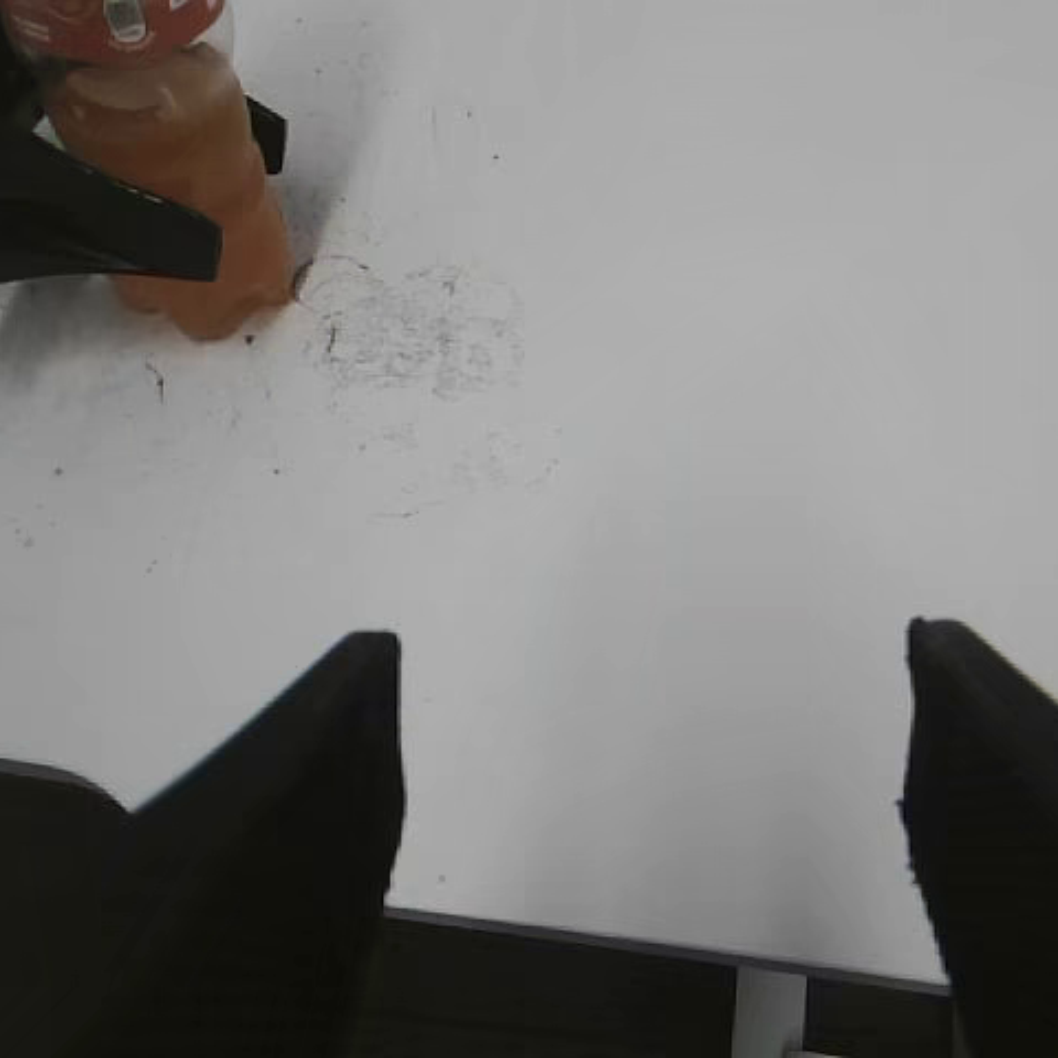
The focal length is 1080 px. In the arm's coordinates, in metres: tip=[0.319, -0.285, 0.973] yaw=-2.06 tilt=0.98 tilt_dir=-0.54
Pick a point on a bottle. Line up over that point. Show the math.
Bottle: at (144, 98)
Where the gripper would land: (594, 973)
Gap right in the picture ≈ -0.131 m
Gap up in the picture ≈ 0.207 m
Picture right, in the arm's axes = (cos(yaw), sin(yaw)) = (cos(-2.06), sin(-2.06)) = (-0.470, -0.883)
Picture up, in the arm's axes = (-sin(yaw), cos(yaw)) = (0.883, -0.470)
Move = gap right · picture right + gap up · picture up = -0.131 · (-0.470, -0.883) + 0.207 · (0.883, -0.470) = (0.244, 0.018) m
New position = tip + move = (0.319, -0.285) + (0.244, 0.018) = (0.563, -0.267) m
Distance to move = √(0.244² + 0.018²) = 0.245 m
Lined up before the move (within 0.02 m)? 0.245 ≥ 0.02, so no
